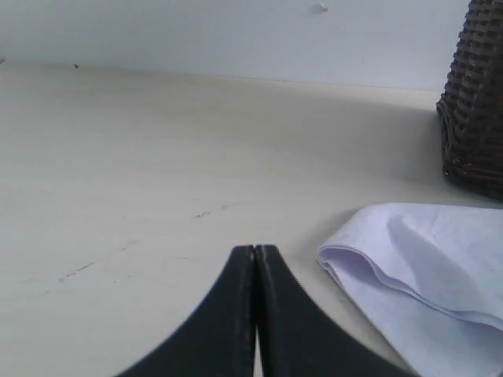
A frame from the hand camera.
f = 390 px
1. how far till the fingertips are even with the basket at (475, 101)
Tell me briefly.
The basket at (475, 101): 31.3 centimetres.
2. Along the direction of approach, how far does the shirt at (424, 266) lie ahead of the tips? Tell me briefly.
Roughly 18.6 centimetres.
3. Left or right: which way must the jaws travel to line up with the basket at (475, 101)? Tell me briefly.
Confirmed: right.
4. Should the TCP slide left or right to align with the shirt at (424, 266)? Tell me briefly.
Going by the photo, right.
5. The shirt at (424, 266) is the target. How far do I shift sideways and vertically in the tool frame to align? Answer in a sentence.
You'd move 14.9 centimetres to the right and 12.4 centimetres down.
